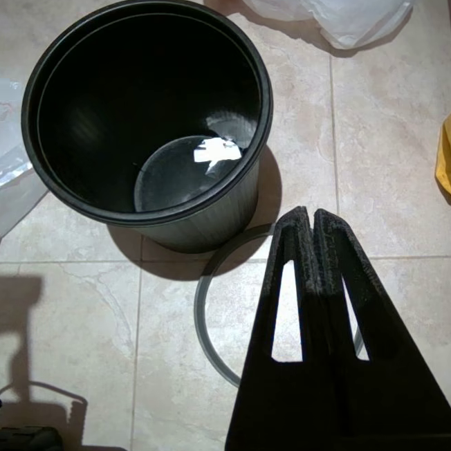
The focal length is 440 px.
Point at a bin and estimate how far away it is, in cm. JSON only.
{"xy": [109, 79], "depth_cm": 54.4}
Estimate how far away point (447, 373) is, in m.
0.635
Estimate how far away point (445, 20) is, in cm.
76.3
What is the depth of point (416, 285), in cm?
66.3
